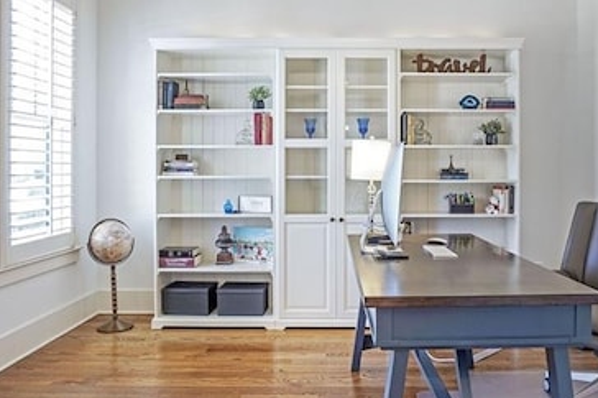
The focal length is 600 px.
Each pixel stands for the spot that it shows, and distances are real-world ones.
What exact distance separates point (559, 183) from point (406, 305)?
11.1 feet

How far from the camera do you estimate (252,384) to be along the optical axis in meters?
3.35

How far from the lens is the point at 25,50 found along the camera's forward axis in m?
3.84

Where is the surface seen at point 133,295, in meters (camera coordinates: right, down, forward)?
(-1.32, 0.76, 4.98)

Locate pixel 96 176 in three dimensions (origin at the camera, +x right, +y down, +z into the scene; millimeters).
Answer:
(-1609, -185, 4904)

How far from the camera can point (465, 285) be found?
1.98m

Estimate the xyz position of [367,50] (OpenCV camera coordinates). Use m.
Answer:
(0.51, -1.11, 4.40)

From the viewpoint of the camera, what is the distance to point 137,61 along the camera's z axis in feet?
16.0

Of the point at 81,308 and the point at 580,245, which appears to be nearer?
the point at 580,245

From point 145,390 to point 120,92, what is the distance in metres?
2.53

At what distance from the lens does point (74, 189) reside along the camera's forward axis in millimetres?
4537

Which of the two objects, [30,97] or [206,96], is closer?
[30,97]

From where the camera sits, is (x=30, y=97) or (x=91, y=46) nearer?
(x=30, y=97)

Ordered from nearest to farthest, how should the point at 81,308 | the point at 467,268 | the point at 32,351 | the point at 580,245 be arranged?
the point at 467,268 → the point at 580,245 → the point at 32,351 → the point at 81,308

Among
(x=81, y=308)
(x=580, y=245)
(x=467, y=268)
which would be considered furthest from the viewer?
(x=81, y=308)

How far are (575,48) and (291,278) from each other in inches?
114

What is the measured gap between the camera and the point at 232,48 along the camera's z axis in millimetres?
4497

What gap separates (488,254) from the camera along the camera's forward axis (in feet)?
8.84

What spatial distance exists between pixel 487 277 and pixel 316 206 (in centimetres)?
259

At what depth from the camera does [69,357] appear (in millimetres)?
3903

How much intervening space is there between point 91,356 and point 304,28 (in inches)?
111

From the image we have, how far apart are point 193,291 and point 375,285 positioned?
9.03ft

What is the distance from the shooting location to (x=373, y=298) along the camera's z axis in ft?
5.98
